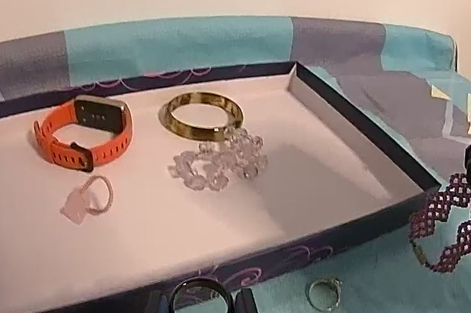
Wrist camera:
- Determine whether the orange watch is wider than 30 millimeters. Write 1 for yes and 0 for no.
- 1
